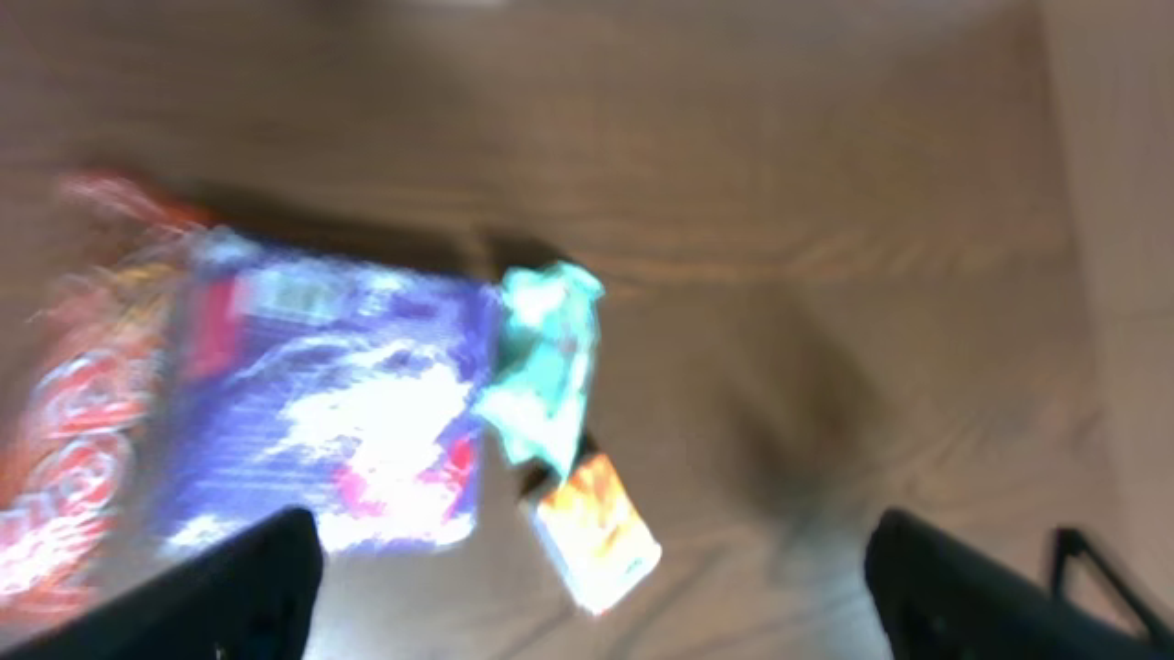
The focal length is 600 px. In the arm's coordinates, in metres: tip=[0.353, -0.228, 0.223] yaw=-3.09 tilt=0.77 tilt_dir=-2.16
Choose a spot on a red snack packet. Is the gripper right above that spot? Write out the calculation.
Red snack packet: pixel (66, 448)
Where the gripper would land: (371, 458)
Error right in the image ≈ -0.108 m
Error up in the image ≈ 0.005 m
Image right, in the arm's axes = (cos(yaw), sin(yaw)) = (cos(-3.09), sin(-3.09)) = (-0.999, -0.052)
Image up, in the arm's axes = (-sin(yaw), cos(yaw)) = (0.052, -0.999)
Move = error right × image right + error up × image up = -0.108 × (-0.999, -0.052) + 0.005 × (0.052, -0.999) = (0.108, 0.001) m
New position = tip + move = (0.353, -0.228) + (0.108, 0.001) = (0.461, -0.227) m
Length of the move = √(0.108² + 0.001²) = 0.108 m
Lined up (within 0.02 m)? 0.108 ≥ 0.02, so no
